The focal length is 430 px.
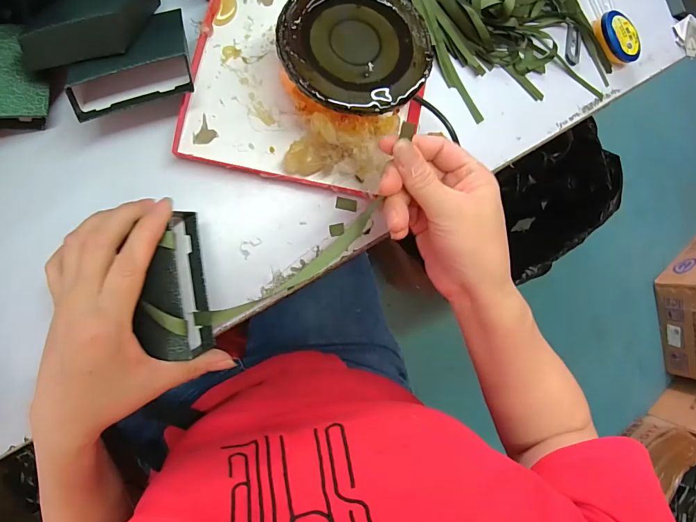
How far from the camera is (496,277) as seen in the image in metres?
0.275

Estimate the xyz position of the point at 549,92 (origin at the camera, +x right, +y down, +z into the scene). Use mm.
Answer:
(232, -191, 418)

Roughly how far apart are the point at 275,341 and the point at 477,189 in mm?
322

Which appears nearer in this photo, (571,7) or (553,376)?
(553,376)

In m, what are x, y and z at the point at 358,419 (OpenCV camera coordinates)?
(0.008, 0.107, 0.272)

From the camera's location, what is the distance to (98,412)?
0.709 ft

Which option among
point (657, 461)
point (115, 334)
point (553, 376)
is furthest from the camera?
point (657, 461)

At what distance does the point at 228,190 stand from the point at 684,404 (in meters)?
1.906

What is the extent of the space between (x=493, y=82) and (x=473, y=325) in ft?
0.845

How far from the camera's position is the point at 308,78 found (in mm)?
273

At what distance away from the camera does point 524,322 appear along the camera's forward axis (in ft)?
0.957

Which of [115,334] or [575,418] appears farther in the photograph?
[575,418]

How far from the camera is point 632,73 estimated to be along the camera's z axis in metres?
0.459

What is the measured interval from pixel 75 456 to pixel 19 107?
26.9 cm

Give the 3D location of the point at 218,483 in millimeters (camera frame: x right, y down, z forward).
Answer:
(-79, 139, 230)

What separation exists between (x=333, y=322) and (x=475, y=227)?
0.886ft

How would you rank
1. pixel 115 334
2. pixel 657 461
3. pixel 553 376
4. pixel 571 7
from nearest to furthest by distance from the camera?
1. pixel 115 334
2. pixel 553 376
3. pixel 571 7
4. pixel 657 461

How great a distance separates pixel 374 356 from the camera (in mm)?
500

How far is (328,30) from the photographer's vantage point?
0.920 ft

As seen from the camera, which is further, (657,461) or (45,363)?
(657,461)

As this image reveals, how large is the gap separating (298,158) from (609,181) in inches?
31.32

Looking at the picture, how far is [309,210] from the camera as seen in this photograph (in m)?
0.355

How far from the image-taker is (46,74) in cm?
26.1
